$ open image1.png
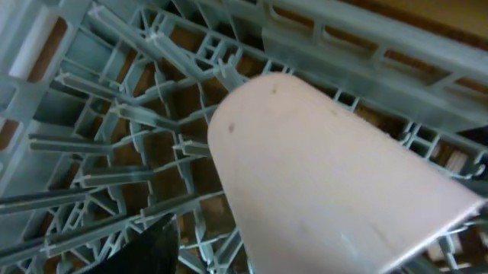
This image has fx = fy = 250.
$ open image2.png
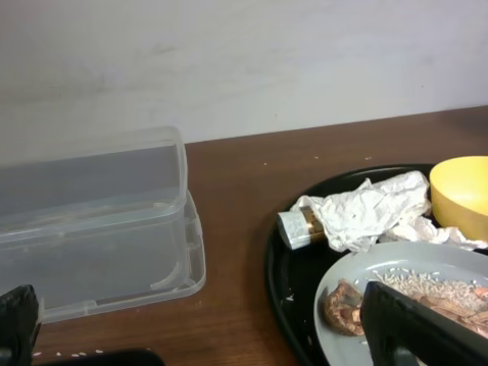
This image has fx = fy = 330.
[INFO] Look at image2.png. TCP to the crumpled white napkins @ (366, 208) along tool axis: 21.2 centimetres
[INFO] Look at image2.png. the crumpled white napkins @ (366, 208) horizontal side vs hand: Right
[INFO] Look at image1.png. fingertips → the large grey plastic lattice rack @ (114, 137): 20.7 centimetres
